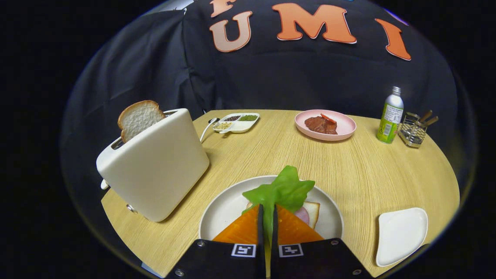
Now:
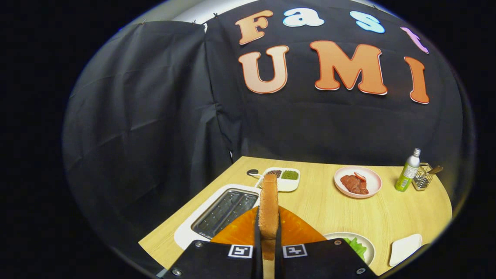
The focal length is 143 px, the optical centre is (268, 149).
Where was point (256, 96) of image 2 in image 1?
[224, 55]
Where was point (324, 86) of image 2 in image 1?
[286, 37]
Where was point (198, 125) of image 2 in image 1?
[172, 89]
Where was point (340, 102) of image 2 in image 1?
[304, 50]
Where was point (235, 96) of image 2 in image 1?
[207, 58]
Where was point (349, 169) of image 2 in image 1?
[316, 112]
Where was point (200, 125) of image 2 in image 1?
[174, 88]
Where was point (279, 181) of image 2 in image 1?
[234, 123]
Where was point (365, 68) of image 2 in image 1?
[329, 21]
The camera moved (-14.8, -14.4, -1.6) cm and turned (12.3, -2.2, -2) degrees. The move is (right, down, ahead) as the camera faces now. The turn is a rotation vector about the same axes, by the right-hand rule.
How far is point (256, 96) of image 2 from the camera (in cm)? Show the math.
Same point in image 1: (224, 55)
Lens distortion: too large to triangulate
Depth ≈ 83.0 cm
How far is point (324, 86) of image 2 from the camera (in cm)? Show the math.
Same point in image 1: (286, 37)
Lens distortion: too large to triangulate
Depth ≈ 61.1 cm
